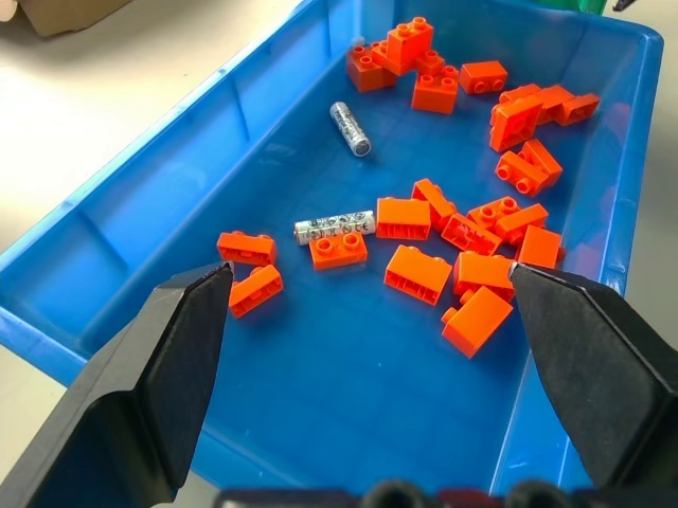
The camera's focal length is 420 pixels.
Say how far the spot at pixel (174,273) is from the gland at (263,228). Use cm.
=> The camera can't see the gland from here.
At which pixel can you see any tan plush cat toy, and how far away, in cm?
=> I don't see the tan plush cat toy anywhere in the frame.
